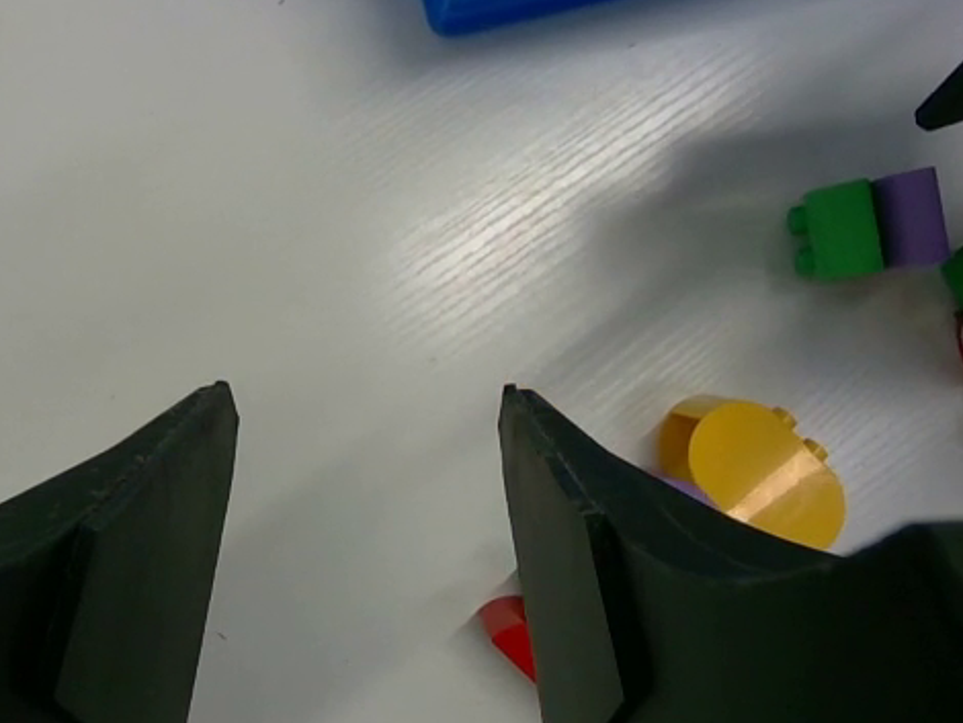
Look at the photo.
Which side should I shove the purple brick at (910, 211) from, right or left, so it slides out of the frame across the more distant side edge?
right
Someone sharing the camera's viewpoint is told to glance toward the purple brick at (910, 211). With 12 o'clock straight ahead, should they glance nearer 9 o'clock or 3 o'clock?
3 o'clock
